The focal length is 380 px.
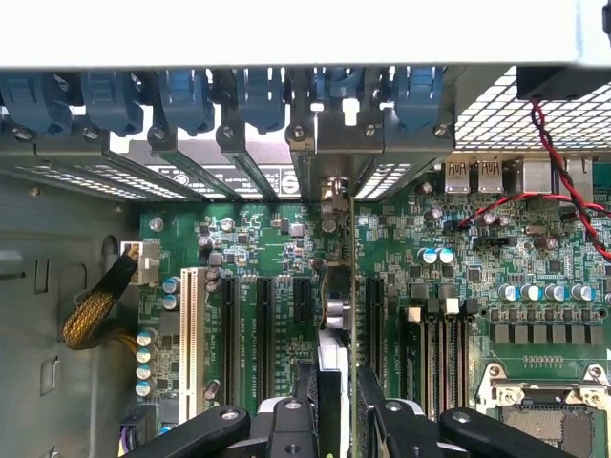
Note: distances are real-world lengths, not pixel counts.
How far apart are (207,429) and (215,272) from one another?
12.6 cm

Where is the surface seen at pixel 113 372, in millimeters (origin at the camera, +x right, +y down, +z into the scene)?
(-104, 75, 202)

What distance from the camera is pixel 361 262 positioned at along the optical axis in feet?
0.708

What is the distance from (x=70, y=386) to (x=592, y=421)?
270 millimetres

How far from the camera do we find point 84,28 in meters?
0.067

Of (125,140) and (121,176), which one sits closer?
(125,140)

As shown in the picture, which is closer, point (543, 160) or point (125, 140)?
point (125, 140)

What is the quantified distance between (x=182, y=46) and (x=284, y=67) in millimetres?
19

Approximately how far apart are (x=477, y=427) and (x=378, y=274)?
12.5cm

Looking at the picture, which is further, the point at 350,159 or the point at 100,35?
the point at 350,159

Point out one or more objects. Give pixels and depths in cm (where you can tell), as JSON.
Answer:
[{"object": "gpu", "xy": [349, 286]}, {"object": "green motherboard", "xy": [276, 248], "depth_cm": 21.7}, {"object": "blue clips", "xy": [181, 95], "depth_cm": 9.5}]

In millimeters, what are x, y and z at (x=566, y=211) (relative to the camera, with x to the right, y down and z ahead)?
(145, -12, 206)

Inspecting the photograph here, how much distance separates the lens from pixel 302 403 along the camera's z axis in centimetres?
10.9

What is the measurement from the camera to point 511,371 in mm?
210

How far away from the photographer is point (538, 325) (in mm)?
205

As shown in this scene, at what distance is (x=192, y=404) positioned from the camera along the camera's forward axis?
0.660ft

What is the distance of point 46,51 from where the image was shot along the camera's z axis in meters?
0.067

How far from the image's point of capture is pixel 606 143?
0.170 metres
